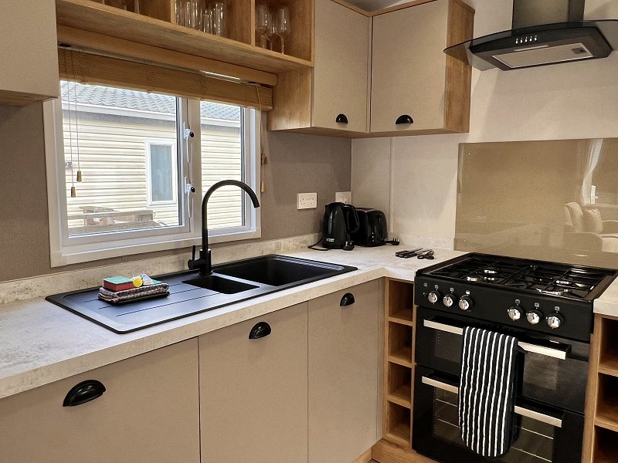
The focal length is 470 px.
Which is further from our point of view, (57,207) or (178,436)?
(57,207)

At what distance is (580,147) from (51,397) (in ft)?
7.60

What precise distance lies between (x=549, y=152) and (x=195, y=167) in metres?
1.70

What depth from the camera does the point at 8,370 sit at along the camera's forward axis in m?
1.04

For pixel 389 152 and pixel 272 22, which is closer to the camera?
pixel 272 22

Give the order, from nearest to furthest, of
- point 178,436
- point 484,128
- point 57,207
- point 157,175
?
1. point 178,436
2. point 57,207
3. point 157,175
4. point 484,128

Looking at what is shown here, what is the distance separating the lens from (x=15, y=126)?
1.57 metres

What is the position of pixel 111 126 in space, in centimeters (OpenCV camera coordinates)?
(-80, -43, 192)

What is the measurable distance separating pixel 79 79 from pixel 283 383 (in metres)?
1.32

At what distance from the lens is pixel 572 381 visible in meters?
1.72

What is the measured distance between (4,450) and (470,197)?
2.29 meters

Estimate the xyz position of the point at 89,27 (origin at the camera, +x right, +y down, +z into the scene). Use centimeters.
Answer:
(-76, -71, 162)

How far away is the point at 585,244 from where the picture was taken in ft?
7.37

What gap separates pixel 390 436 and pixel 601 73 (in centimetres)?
195

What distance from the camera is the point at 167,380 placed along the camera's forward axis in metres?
1.33

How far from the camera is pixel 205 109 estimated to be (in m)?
2.23

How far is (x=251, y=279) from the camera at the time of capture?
7.70 feet

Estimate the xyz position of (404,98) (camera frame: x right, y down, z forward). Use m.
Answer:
(0.49, -0.69, 2.46)

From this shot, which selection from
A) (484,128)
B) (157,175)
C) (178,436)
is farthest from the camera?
(484,128)

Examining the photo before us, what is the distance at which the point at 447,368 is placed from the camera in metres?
2.03

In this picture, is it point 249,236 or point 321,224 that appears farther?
point 321,224

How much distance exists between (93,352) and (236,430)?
2.03 ft

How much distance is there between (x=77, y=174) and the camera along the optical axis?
5.86 feet
